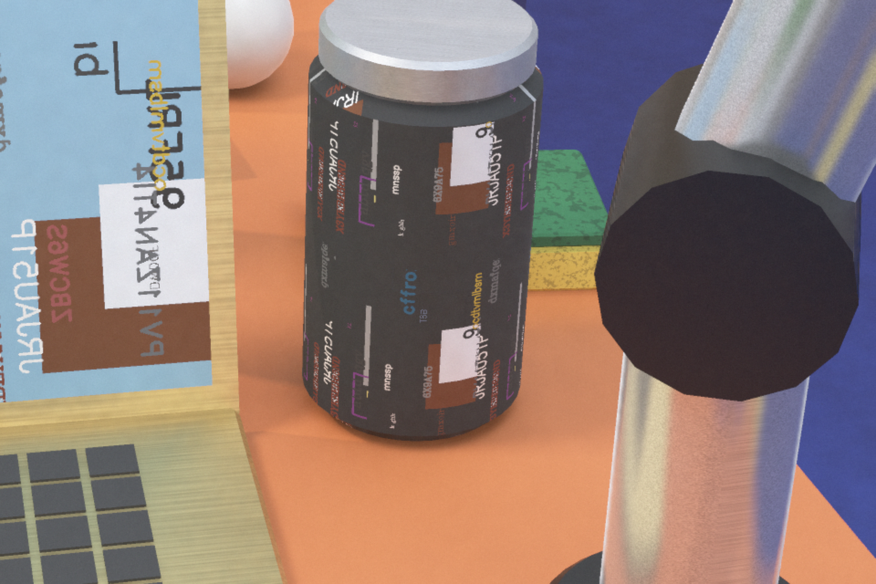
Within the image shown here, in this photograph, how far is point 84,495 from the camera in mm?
720

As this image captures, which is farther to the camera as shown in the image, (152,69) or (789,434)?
(152,69)

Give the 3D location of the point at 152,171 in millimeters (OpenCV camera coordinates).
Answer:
(-94, -40, 740)

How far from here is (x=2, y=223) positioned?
733 mm

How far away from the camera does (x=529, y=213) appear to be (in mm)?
758

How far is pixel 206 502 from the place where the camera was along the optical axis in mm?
721

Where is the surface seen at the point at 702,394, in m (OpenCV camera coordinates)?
(0.066, 0.026, 0.565)

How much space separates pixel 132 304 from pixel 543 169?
219 millimetres

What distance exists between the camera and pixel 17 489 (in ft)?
2.362

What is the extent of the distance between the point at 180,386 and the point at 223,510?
6.2 centimetres

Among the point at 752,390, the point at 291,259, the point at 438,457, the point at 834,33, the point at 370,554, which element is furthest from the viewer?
the point at 291,259

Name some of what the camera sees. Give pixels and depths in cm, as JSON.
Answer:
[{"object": "jar", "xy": [419, 213], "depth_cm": 72.8}]

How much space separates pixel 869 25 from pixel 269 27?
0.504m

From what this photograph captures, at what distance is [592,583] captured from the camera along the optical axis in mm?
655

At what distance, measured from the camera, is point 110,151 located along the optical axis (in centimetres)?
73.5

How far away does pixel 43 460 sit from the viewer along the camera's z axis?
735mm

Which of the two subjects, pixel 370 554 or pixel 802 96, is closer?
pixel 802 96

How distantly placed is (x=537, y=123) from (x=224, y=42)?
10.5 cm
